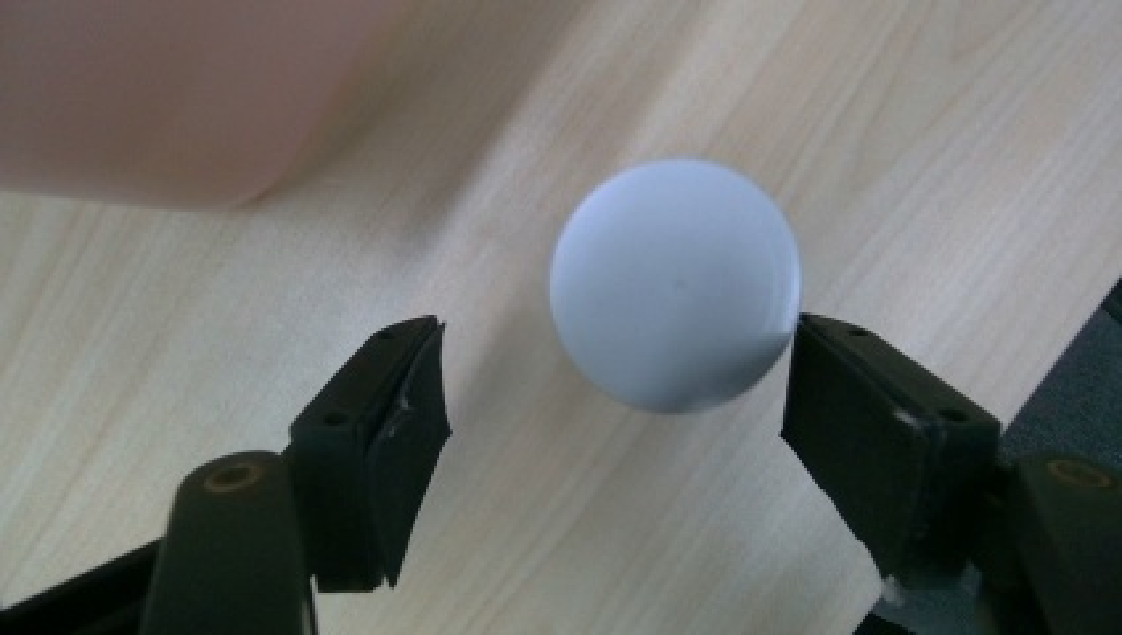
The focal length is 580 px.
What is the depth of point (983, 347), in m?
0.15
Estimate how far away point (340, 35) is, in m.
0.12
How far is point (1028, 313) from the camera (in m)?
0.15
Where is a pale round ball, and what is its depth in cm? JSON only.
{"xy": [676, 302], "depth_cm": 9.0}
